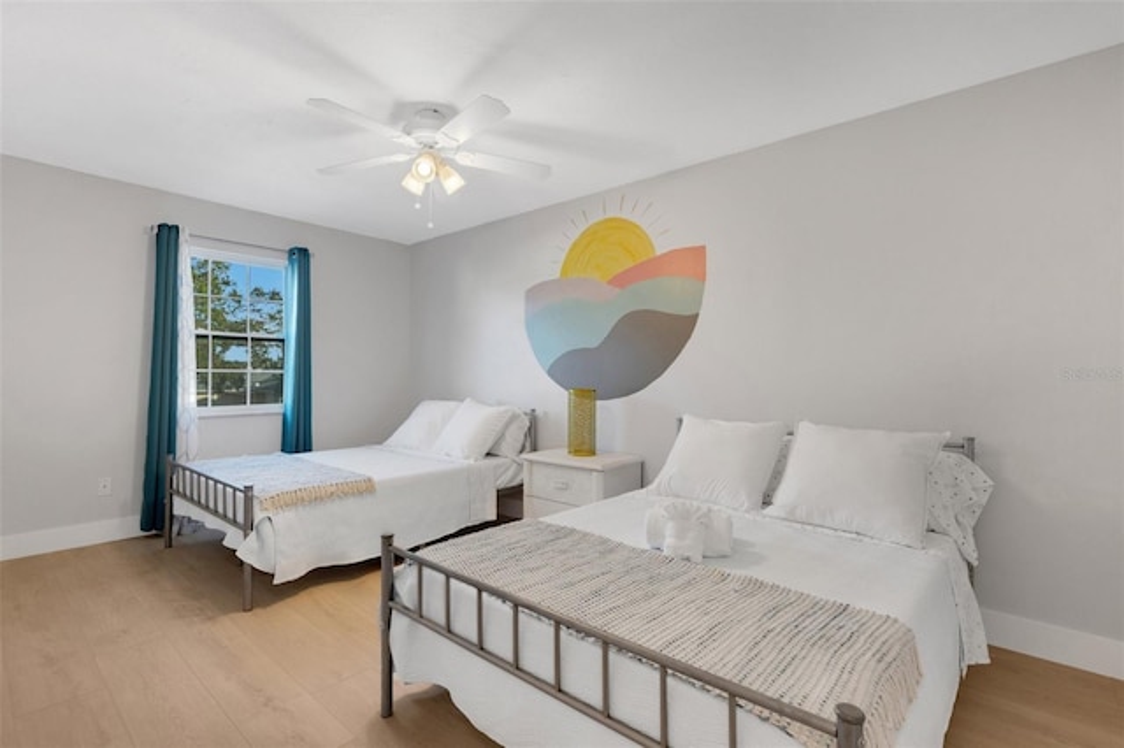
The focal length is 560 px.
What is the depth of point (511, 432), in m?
3.964
